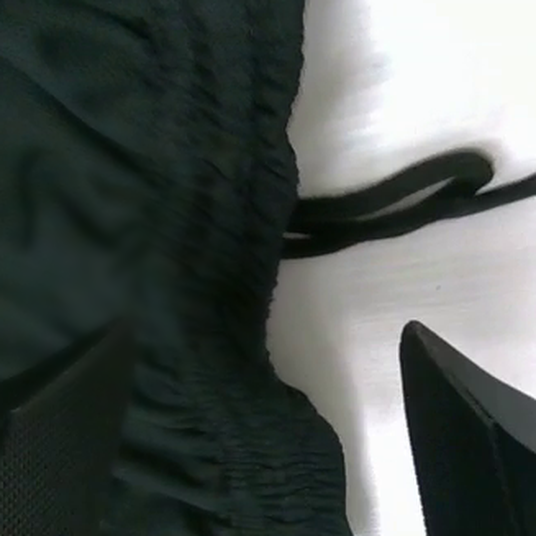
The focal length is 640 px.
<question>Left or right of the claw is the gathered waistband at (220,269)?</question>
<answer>left</answer>
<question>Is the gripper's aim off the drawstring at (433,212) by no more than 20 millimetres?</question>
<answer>no</answer>
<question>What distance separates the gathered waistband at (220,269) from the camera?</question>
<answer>198 millimetres</answer>
